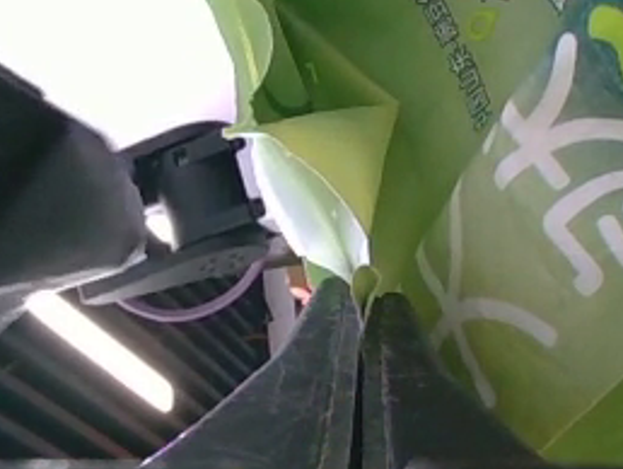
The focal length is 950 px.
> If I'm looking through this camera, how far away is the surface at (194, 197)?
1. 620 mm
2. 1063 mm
1. 620 mm
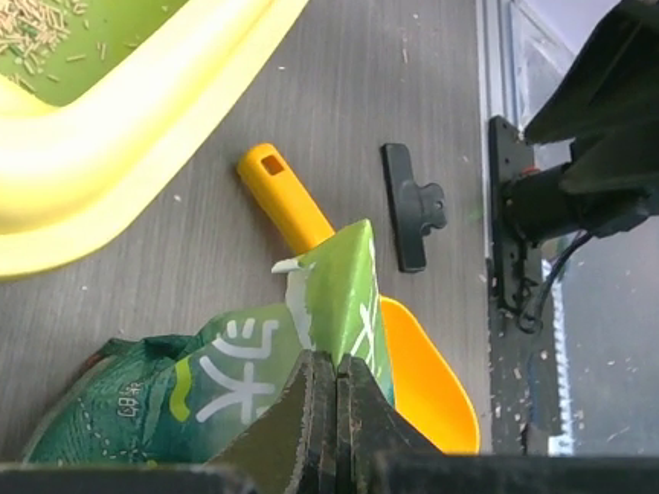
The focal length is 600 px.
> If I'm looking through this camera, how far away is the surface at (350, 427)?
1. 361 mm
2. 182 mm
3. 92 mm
3. 92 mm
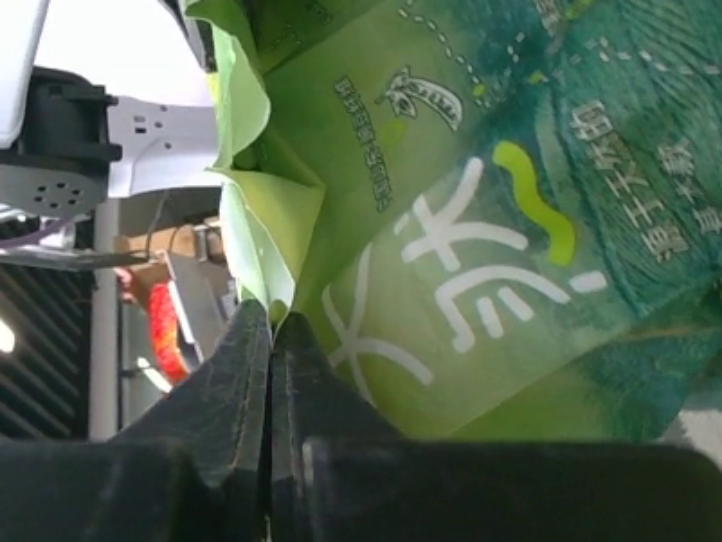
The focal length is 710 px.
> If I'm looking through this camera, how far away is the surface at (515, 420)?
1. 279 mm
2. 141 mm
2. 141 mm
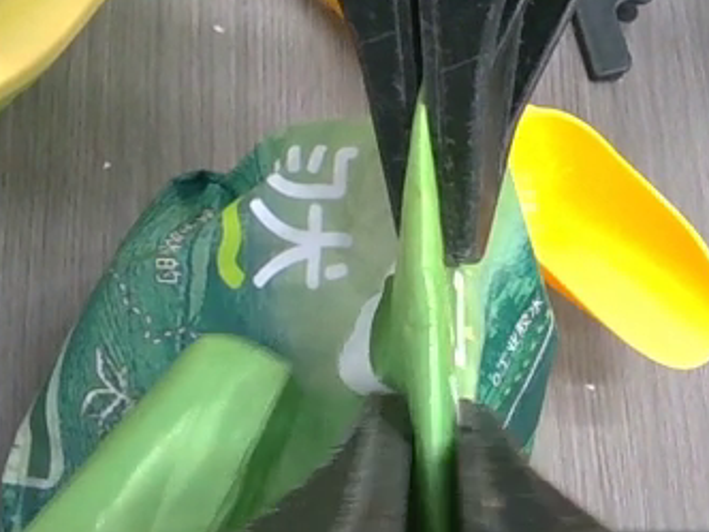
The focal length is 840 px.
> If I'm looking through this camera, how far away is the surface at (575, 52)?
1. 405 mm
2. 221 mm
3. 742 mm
1. 405 mm
